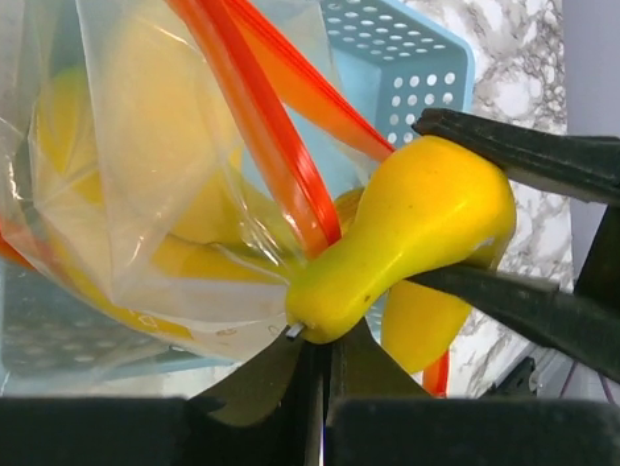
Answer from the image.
Prompt: Compute the depth of pixel (563, 329) in camera coordinates.
Options: 242 mm | 171 mm | 121 mm
Response: 121 mm

Prompt: Depth reading at pixel (472, 328)?
Options: 1584 mm | 347 mm | 575 mm | 954 mm
Response: 575 mm

Prompt: Any idea how far pixel (505, 283) is from pixel (413, 361)?
Options: 132 mm | 44 mm | 77 mm
Response: 44 mm

Prompt: Tell me how far into the scene pixel (413, 361) sits, measured from the camera.
Options: 160 mm | 74 mm | 347 mm | 751 mm
Response: 160 mm

Prompt: I need to know if pixel (505, 283) is closer than 240 mm to the camera.
Options: Yes | No
Response: Yes

Prompt: Can you tell how far pixel (587, 190) is from the camera?
Options: 128 mm | 77 mm | 350 mm | 212 mm
Response: 128 mm

Prompt: Work out how far pixel (467, 57) is from the camera's viewpoint.
Options: 760 mm | 1590 mm | 364 mm | 174 mm
Response: 364 mm

Prompt: What's the depth to pixel (137, 283)?
Options: 98 mm | 175 mm | 55 mm
Response: 175 mm

